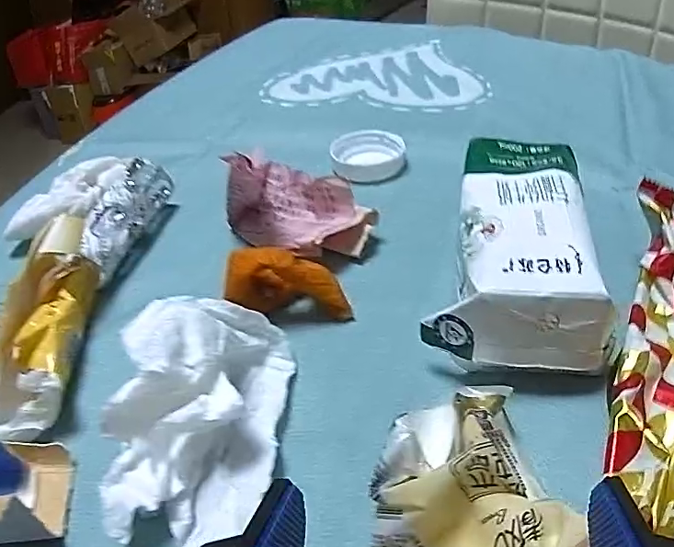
Operator: How far is the spot at pixel (x=399, y=188) from where the picture was taken?
[A] 28.5 cm
[B] 51.4 cm
Robot: [A] 28.5 cm
Operator: Say the depth of the spot at pixel (x=287, y=39).
[A] 11.0 cm
[B] 113.7 cm
[C] 24.0 cm
[D] 52.2 cm
Robot: [D] 52.2 cm
Operator: For the spot at pixel (x=0, y=131) and the spot at pixel (x=346, y=502), whose distance to the camera is larger?
[A] the spot at pixel (x=346, y=502)
[B] the spot at pixel (x=0, y=131)
Robot: [B] the spot at pixel (x=0, y=131)
